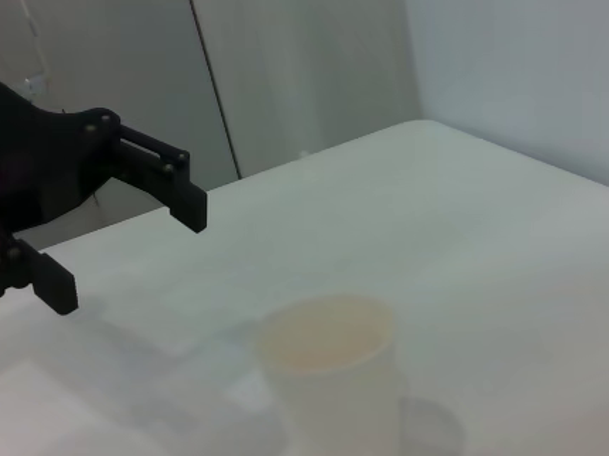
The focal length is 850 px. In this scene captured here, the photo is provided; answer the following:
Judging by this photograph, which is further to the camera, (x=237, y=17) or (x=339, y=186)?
(x=237, y=17)

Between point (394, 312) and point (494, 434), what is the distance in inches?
5.60

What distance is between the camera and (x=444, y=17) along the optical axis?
80.6 centimetres

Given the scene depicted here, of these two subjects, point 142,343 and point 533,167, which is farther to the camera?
point 533,167

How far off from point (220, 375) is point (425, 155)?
1.206 ft

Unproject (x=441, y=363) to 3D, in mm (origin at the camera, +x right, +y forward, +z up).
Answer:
(83, 519, -82)

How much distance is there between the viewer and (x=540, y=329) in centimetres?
53.3

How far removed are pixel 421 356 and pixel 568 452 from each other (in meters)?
0.119

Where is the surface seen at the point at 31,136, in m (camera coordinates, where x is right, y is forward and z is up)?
(-0.125, 0.396, 0.042)

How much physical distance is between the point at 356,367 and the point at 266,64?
1.341 m

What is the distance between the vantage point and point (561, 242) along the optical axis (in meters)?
0.626

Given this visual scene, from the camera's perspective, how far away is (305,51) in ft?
4.870

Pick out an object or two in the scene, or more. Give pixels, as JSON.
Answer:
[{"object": "clear plastic cup", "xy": [329, 388]}]

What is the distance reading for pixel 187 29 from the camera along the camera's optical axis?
1.993 meters

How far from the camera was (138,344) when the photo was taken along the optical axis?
60.3cm

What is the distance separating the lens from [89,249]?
0.767 metres

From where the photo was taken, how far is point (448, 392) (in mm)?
492

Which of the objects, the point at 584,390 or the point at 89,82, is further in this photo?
the point at 89,82
